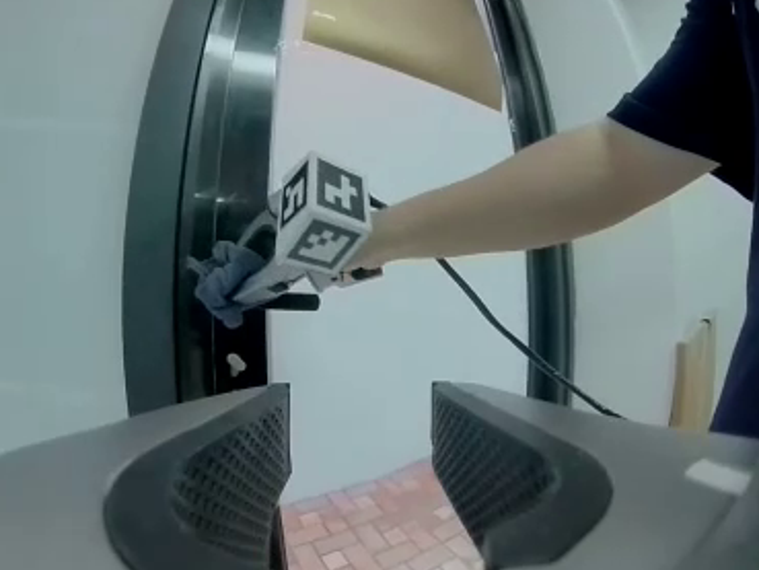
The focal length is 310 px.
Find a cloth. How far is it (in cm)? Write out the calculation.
Position in the image: (231, 266)
Edge pixels: (208, 309), (233, 244)
Apparent span = √((233 - 208)² + (309 - 244)²) = 70 px
Physical span ≈ 8.0 cm
Depth = focal length · physical span / apparent span = 310 · 8.0 / 70 = 35.4 cm
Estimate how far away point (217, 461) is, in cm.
5.7
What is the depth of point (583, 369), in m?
0.648
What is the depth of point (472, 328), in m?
0.617
